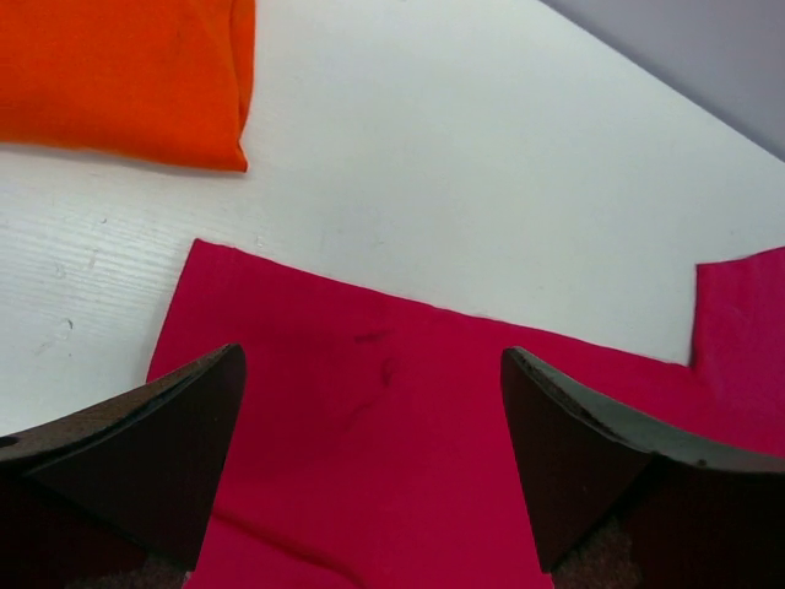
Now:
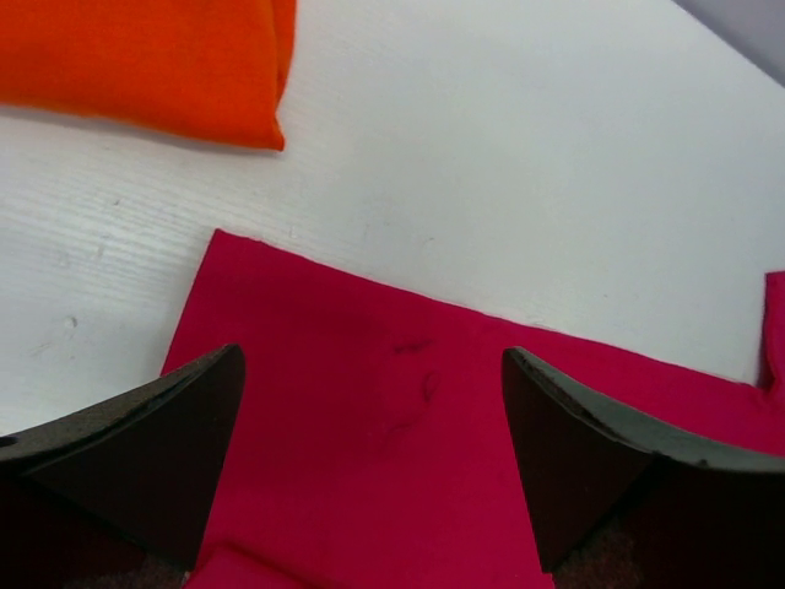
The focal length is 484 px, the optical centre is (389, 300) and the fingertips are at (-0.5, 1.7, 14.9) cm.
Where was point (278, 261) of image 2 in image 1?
[251, 265]
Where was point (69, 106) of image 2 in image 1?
[62, 141]
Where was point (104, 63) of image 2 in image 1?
[90, 105]
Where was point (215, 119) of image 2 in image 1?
[186, 148]
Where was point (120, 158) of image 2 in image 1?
[106, 184]
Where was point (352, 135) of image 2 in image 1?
[307, 156]
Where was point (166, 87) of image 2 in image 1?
[143, 123]
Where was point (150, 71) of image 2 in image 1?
[129, 111]
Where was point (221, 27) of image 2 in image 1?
[189, 72]
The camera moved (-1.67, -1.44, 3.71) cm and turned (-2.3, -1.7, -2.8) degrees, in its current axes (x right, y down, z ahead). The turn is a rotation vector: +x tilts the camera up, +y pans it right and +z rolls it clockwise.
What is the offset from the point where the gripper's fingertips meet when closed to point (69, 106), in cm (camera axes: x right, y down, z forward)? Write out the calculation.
Match in image 1: (62, 141)
Lens distortion: small
Corrected for the turn = (62, 141) rotated by (2.3, 1.7, 2.8) degrees = (86, 107)
Shift in x = 86 - 69 = 17 px
Pixels from centre = 86 - 389 = -303 px
Depth = (focal length * move right - pixels from centre * move ahead) / shift = (484 * (-1.67) - (-303) * 3.71) / 17 = (-808.28 - (-1124.13)) / 17 = 315.85 / 17 = 18.6 cm
Right of the camera: about -12.5 cm
Down from the camera: about -7.6 cm
Offset = (right, down, depth) - fingertips = (-12.5, -7.6, 18.6) - (-0.5, 1.7, 14.9) = (-12.0, -9.3, 3.7) cm
Would the fingertips close on that exact spot? no
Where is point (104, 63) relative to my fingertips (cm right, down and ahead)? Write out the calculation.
Match in image 1: (90, 105)
Lens distortion: small, but the point shifts too little to triangulate reliably
Depth by eye: about 17.3 cm
Right of the camera: about -10.4 cm
Down from the camera: about -8.6 cm
Offset = (right, down, depth) - fingertips = (-10.4, -8.6, 17.3) - (-0.5, 1.7, 14.9) = (-9.9, -10.3, 2.4) cm
Would the fingertips close on that exact spot? no
